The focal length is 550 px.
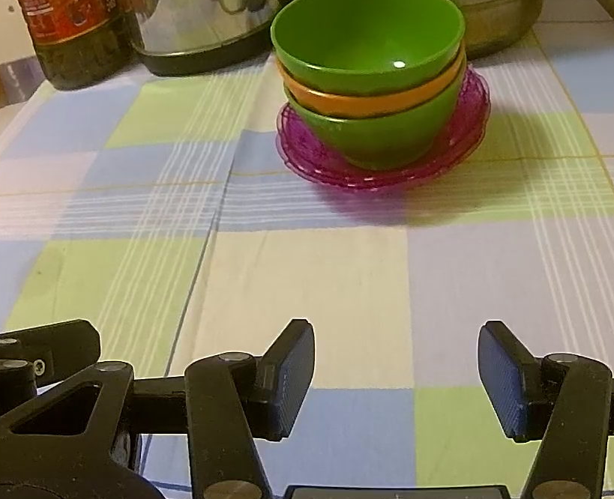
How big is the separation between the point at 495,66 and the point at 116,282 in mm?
458

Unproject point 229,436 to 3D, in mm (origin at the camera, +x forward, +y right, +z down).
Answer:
(75, -11, 26)

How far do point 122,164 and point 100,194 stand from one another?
0.166ft

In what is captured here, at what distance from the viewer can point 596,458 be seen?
6.2cm

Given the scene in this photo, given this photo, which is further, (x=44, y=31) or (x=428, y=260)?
(x=44, y=31)

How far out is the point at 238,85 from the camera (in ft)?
2.20

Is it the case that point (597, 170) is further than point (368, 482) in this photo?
Yes

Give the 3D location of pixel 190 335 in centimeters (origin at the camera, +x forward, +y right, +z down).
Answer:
(41.0, -8.8, 6.4)

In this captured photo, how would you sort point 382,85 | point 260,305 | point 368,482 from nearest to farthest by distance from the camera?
point 368,482, point 382,85, point 260,305

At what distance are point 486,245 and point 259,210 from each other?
0.20 m

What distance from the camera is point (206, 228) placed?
490 mm

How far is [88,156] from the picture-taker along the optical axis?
0.62 metres

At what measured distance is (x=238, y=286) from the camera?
1.419 ft

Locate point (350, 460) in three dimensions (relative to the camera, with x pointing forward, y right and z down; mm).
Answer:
(313, 22, 124)

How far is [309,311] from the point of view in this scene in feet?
1.31

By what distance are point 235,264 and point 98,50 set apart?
1.589 feet

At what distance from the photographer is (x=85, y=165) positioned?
0.61 m

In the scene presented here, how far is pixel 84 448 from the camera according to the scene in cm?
6.9

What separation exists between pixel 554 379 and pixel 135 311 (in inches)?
15.43

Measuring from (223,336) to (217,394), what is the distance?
31.8cm

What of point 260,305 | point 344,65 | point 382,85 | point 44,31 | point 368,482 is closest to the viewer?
point 368,482

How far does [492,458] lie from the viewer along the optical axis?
29.1 cm

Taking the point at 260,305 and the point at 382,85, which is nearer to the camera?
the point at 382,85
